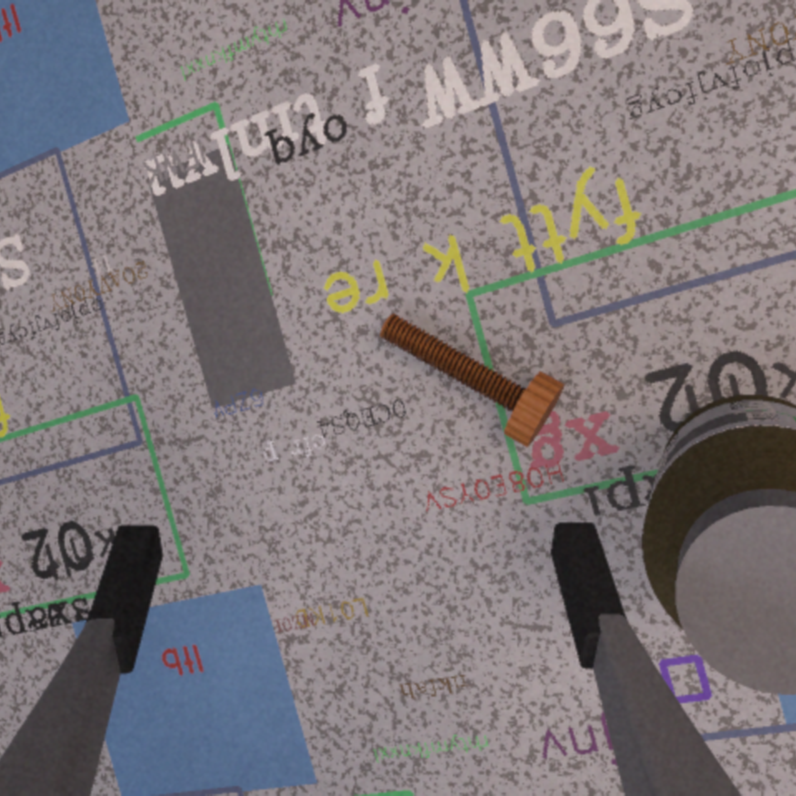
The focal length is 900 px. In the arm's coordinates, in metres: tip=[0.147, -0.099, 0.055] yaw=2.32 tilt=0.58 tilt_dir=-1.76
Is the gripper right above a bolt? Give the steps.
Bolt: pixel (481, 378)
Where the gripper would land: (501, 437)
Gap right in the picture ≈ -0.003 m
Gap up in the picture ≈ 0.018 m
Picture right, in the arm's axes = (cos(yaw), sin(yaw)) = (cos(2.32), sin(2.32)) = (-0.681, 0.732)
Picture up, in the arm's axes = (-sin(yaw), cos(yaw)) = (-0.732, -0.681)
Move = gap right * picture right + gap up * picture up = -0.003 * (-0.681, 0.732) + 0.018 * (-0.732, -0.681) = (-0.011, -0.014) m
New position = tip + move = (0.147, -0.099) + (-0.011, -0.014) = (0.136, -0.113) m
Length of the move = sqrt((-0.011)^2 + (-0.014)^2) = 0.018 m
Lined up (within 0.02 m)? 0.018 < 0.02, so yes
